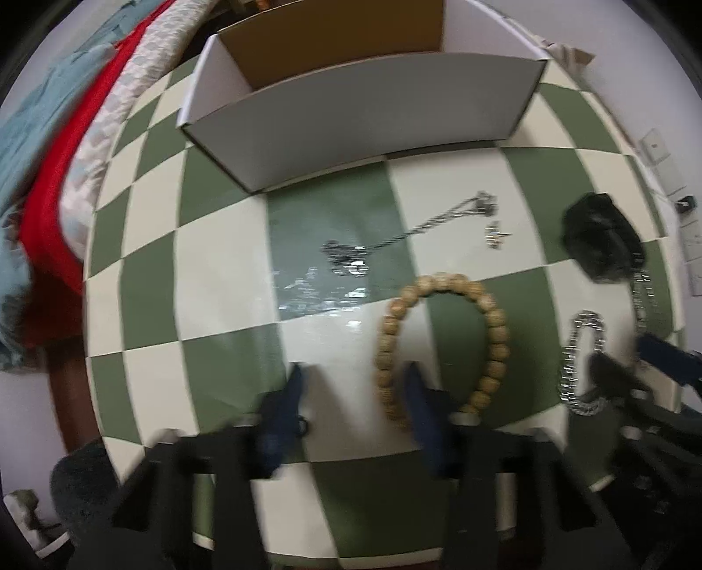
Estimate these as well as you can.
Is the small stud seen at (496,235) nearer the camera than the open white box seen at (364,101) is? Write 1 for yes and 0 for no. 0
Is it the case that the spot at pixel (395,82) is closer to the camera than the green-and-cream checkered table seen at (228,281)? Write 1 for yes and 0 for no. 1
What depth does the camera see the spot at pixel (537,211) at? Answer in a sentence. From where the picture was taken, the spot at pixel (537,211) is about 127 millimeters away.
